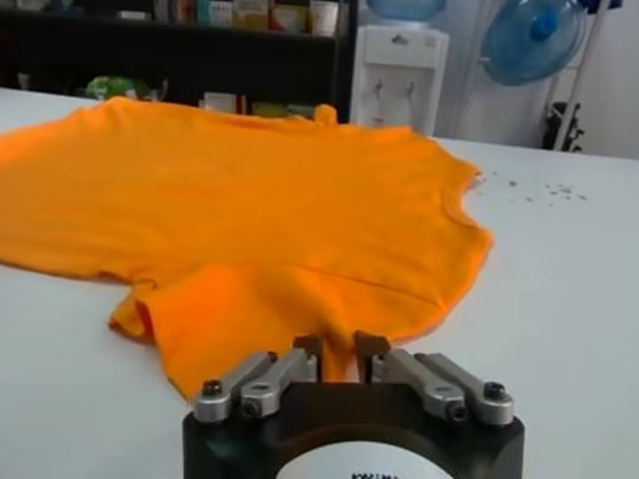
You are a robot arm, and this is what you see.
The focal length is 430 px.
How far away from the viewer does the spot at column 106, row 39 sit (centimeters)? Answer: Maybe 193.2 centimeters.
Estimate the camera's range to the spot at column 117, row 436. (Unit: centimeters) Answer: Approximately 18.1 centimeters.
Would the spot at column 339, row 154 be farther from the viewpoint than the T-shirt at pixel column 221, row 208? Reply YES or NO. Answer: YES
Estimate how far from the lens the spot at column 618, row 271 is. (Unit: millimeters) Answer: 320 millimeters, roughly.
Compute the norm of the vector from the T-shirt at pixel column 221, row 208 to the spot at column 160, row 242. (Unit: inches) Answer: Roughly 2.7 inches in a straight line.
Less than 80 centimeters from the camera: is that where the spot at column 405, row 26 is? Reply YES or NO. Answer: NO
